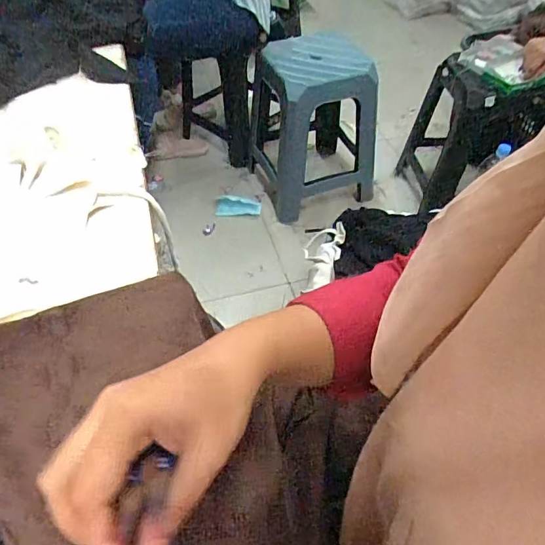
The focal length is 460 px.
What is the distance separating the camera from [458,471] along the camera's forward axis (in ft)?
0.748

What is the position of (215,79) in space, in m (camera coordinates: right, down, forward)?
(-0.213, -0.725, 1.718)

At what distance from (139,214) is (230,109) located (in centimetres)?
155.5

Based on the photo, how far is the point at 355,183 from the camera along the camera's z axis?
5.053ft

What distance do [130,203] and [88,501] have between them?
343 millimetres

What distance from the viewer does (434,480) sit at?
0.242 m

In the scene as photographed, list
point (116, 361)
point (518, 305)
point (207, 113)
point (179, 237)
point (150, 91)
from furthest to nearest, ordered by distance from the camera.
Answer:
point (207, 113) > point (150, 91) > point (179, 237) > point (116, 361) > point (518, 305)

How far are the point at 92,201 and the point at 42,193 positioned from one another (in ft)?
0.178

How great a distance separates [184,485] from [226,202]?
1348 millimetres

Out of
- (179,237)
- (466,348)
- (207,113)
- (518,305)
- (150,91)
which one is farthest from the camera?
(207,113)

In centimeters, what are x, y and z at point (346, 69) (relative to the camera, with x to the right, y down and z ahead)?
(20.2, -55.2, 124.1)

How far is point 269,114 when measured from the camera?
1.605 metres

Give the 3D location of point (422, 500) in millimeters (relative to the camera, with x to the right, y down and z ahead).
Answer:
(82, 124, 249)

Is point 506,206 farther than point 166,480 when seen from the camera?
No

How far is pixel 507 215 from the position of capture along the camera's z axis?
0.650 feet

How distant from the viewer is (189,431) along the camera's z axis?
0.231m

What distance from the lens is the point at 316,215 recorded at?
1550 mm

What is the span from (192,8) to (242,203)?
574mm

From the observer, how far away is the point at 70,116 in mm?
575

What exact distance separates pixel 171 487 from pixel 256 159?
1.588 metres

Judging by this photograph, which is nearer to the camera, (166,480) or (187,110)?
(166,480)

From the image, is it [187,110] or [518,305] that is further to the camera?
[187,110]

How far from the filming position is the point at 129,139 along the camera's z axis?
21.93 inches
